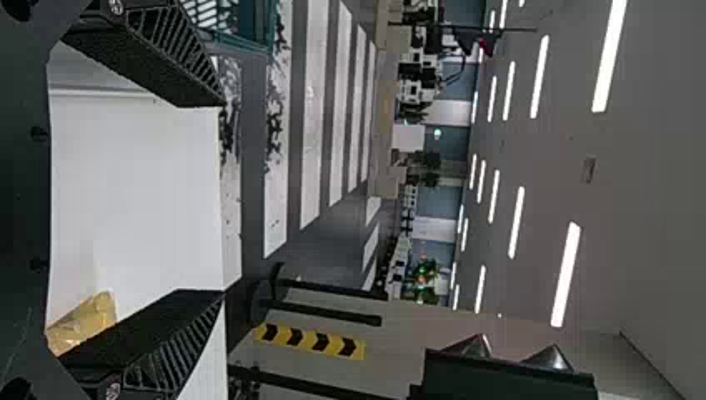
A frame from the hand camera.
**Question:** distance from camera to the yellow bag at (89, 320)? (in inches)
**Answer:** The camera sees the yellow bag at (89, 320) at a depth of 14.5 inches.

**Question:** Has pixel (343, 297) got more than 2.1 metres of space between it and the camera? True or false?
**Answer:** True

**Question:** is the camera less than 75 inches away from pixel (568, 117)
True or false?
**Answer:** False

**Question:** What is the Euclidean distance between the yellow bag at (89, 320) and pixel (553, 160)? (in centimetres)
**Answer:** The actual distance between the yellow bag at (89, 320) and pixel (553, 160) is close to 528.1 centimetres.

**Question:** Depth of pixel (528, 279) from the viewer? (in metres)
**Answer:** Pixel (528, 279) appears at a camera distance of 5.154 metres.

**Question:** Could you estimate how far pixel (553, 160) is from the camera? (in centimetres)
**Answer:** Pixel (553, 160) is at a depth of 473.1 centimetres.

